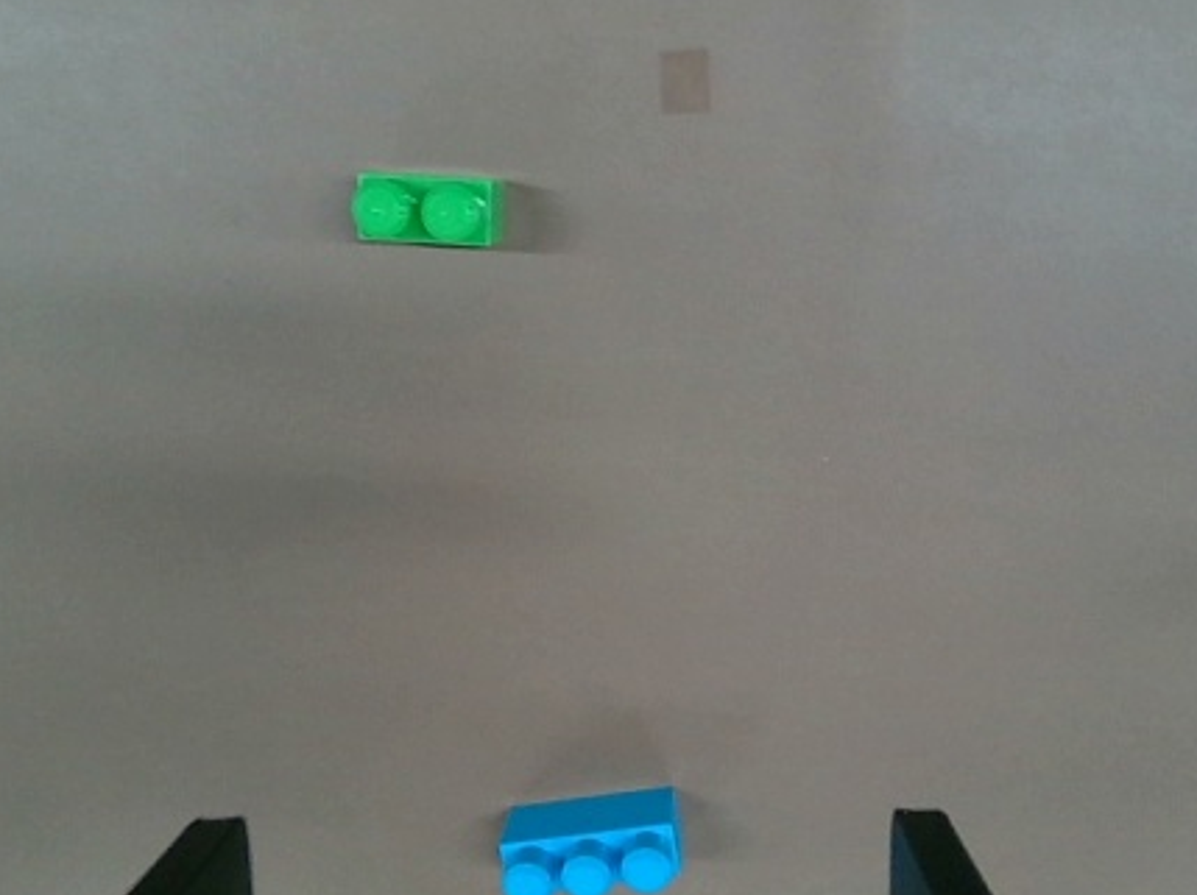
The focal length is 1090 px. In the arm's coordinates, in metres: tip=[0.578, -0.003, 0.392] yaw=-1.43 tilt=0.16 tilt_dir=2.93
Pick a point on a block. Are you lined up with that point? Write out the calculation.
Block: at (601, 843)
Where the gripper would land: (666, 364)
Gap right in the picture ≈ -0.036 m
Gap up in the picture ≈ -0.249 m
Picture right, in the arm's axes = (cos(yaw), sin(yaw)) = (cos(-1.43), sin(-1.43)) = (0.140, -0.990)
Picture up, in the arm's axes = (-sin(yaw), cos(yaw)) = (0.990, 0.140)
Move = gap right × picture right + gap up × picture up = -0.036 × (0.140, -0.990) + (-0.249) × (0.990, 0.140) = (-0.252, 0.001) m
Target = tip + move = (0.578, -0.003) + (-0.252, 0.001) = (0.326, -0.002) m
Distance to move = √((-0.252)² + 0.001²) = 0.252 m
Lined up (within 0.02 m)? 0.252 ≥ 0.02, so no
